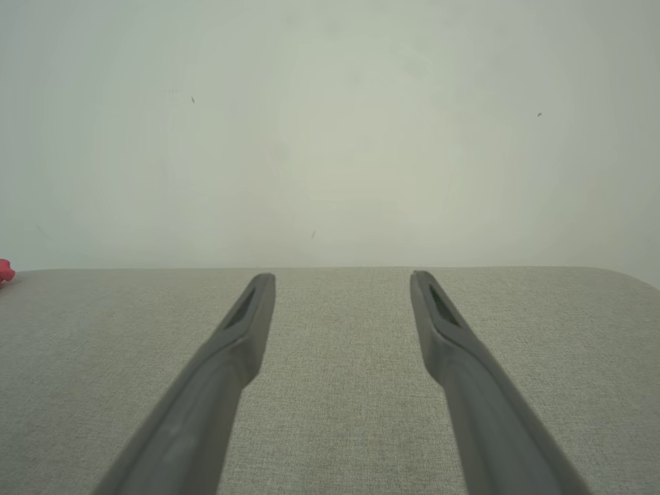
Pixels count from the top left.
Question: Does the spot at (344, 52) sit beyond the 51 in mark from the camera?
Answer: No

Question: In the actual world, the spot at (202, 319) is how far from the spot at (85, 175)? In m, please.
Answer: About 0.499 m, straight-line.

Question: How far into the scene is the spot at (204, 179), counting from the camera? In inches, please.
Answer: 25.1 in or so.

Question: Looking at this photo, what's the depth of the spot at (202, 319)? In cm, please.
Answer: The camera is 36.4 cm from the spot at (202, 319).

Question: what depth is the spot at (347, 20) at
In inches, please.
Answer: I'd estimate 20.7 in.

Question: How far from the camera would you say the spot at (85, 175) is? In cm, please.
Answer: Close to 67.4 cm.

